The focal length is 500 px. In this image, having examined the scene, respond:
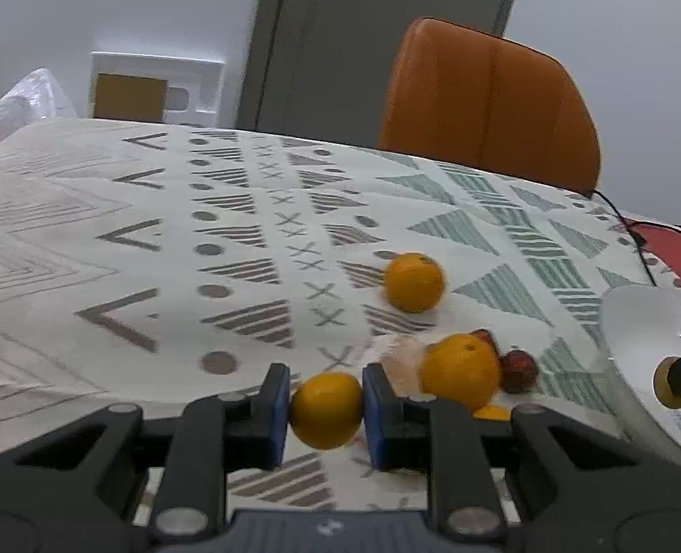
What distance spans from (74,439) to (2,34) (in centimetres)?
181.2

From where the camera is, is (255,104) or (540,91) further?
(255,104)

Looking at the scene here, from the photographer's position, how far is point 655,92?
0.992m

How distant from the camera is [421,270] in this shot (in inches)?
11.82

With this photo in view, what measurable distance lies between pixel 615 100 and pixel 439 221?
1056 mm

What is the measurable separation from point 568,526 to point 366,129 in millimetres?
1800

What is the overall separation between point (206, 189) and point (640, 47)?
1212 millimetres

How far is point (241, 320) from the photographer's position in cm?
25.9

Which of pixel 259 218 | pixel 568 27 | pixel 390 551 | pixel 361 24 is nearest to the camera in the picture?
pixel 390 551

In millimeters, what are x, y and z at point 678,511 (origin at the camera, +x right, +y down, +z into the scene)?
(49, 35, 54)

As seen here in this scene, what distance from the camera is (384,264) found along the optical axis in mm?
344

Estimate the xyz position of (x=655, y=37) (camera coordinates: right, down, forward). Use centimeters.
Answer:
(80.2, -59.2, 96.6)

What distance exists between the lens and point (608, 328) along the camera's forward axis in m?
0.287

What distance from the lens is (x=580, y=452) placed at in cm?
8.2

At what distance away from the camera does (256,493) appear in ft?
0.609

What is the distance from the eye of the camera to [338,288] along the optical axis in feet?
0.989

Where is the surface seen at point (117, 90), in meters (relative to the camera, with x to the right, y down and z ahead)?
(-0.730, -0.608, 1.435)

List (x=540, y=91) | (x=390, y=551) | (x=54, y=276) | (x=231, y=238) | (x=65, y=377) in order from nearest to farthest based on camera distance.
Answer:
1. (x=390, y=551)
2. (x=65, y=377)
3. (x=54, y=276)
4. (x=231, y=238)
5. (x=540, y=91)

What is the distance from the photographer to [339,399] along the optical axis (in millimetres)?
130

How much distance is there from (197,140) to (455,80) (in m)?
0.486

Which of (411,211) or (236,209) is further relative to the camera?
(411,211)

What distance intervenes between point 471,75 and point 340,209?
1.736 ft

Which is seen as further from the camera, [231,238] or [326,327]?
[231,238]
